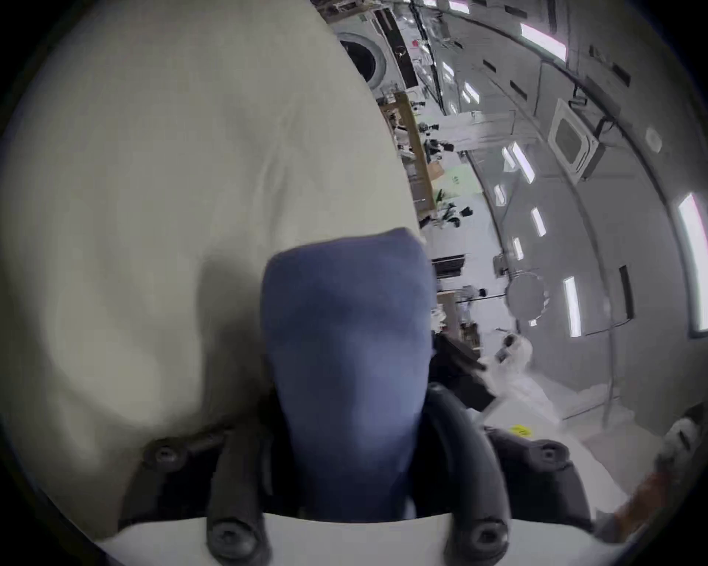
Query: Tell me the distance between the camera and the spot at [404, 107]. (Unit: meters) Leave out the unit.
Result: 1.03
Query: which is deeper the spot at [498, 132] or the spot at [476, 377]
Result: spot at [498, 132]
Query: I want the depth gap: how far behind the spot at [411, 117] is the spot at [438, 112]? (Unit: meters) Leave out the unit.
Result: 4.01
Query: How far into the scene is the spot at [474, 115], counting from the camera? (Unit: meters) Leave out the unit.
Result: 4.40
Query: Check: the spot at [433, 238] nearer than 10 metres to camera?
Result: yep
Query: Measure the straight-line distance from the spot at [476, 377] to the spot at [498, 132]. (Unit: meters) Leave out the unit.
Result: 7.88
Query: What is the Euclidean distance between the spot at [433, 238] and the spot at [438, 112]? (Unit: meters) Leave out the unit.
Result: 4.68
